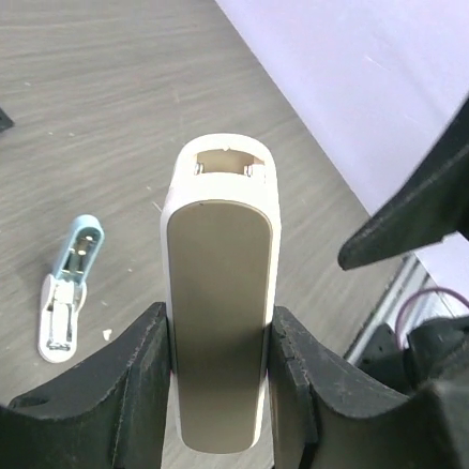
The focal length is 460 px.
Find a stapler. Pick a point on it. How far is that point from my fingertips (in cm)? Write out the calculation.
Where the fingertips would meet: pixel (217, 315), depth ≈ 14.9 cm
Stapler: pixel (221, 269), depth ≈ 11.3 cm
Forward = object depth - fingertip depth = 11.3 - 14.9 = -3.6 cm
Right of the fingertips ≈ 0.2 cm
Down from the fingertips ≈ -1.6 cm
Straight-line distance = sqrt(forward^2 + right^2 + down^2) = sqrt((-3.6)^2 + 0.2^2 + (-1.6)^2) = 3.9 cm
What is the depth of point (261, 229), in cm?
10.6
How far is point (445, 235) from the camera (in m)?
0.233
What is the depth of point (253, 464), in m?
0.416
